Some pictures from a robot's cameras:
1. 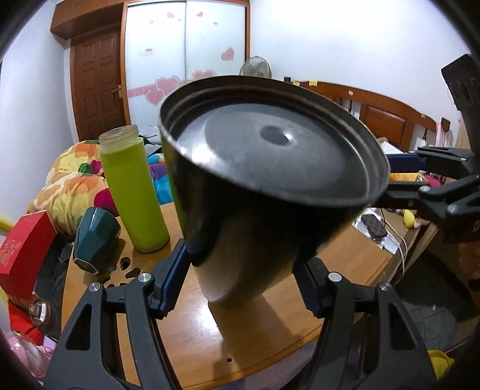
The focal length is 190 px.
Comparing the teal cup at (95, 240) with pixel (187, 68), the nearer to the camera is the teal cup at (95, 240).
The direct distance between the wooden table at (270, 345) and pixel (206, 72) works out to 2375 millimetres.
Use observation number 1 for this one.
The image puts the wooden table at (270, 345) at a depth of 141 millimetres.
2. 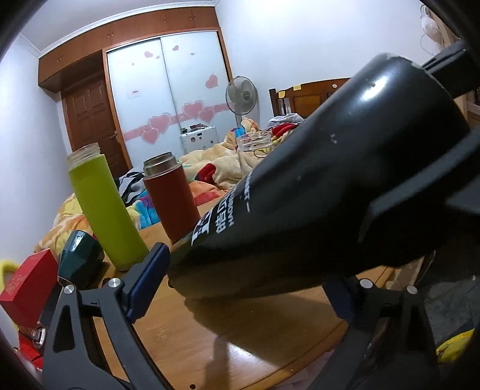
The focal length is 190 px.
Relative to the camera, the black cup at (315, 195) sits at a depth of 47 millimetres.
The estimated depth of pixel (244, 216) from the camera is 72 millimetres.
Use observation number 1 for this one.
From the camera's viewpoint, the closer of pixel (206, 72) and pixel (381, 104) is pixel (381, 104).
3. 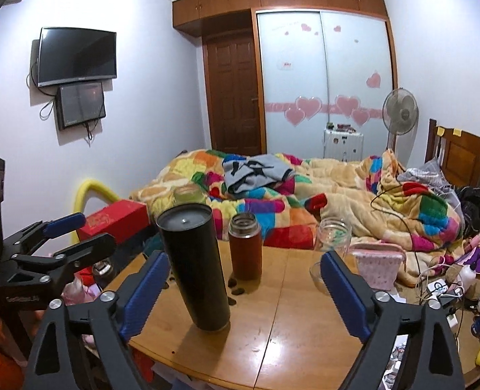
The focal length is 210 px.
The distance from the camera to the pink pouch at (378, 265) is 465 millimetres.
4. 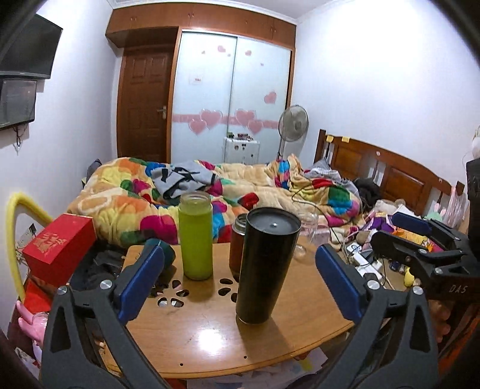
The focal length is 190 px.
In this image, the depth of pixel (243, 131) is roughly 2279 millimetres.
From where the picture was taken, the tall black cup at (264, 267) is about 197 millimetres away.
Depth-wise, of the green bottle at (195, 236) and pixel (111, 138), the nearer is the green bottle at (195, 236).
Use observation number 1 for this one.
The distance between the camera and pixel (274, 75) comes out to 1669 millimetres.
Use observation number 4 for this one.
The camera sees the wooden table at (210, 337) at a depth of 229 millimetres.
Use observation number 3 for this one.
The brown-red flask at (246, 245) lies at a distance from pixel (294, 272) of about 133 millimetres.
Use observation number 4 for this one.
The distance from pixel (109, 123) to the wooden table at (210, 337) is 2974 millimetres.
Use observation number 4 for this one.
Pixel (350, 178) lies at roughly 1385 millimetres from the camera.
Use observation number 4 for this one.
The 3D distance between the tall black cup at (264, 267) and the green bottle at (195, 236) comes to 155 millimetres.
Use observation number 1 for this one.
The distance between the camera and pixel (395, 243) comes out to 467 millimetres.
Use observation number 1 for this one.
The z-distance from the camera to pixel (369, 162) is 74 millimetres.
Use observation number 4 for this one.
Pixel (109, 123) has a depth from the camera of 2100 millimetres.
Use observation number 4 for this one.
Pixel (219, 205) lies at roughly 737 millimetres from the camera.
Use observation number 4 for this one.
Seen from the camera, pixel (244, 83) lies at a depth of 2028 millimetres.
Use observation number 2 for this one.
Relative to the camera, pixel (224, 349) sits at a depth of 107 millimetres.
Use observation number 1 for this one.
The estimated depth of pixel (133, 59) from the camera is 1365 millimetres.
